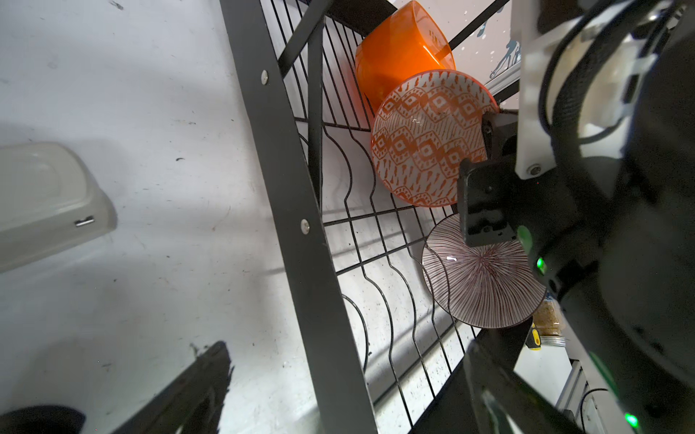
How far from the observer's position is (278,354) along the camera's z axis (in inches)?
6.53

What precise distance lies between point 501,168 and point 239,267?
17.2 centimetres

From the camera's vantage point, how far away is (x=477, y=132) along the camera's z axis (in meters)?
0.216

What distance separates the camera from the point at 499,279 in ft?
0.898

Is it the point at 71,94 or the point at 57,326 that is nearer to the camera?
the point at 57,326

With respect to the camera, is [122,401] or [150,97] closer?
[122,401]

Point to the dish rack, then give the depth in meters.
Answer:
(297, 195), 0.142 meters

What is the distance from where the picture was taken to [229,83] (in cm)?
20.6

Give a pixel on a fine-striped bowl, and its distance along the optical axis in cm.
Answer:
(481, 286), 28.3 cm

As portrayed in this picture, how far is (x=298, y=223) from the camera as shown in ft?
0.471

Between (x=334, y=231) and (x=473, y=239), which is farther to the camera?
(x=334, y=231)

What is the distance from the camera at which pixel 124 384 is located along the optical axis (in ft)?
0.386

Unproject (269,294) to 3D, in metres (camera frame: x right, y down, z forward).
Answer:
(-0.055, 0.055, 0.174)

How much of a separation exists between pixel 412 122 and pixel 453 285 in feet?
0.584

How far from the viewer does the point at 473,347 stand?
0.090m

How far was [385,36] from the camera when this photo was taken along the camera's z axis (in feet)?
0.904

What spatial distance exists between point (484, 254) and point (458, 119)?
15.3cm

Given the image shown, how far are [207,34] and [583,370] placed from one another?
935 mm

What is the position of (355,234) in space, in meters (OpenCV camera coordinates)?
(0.009, 0.021, 0.239)
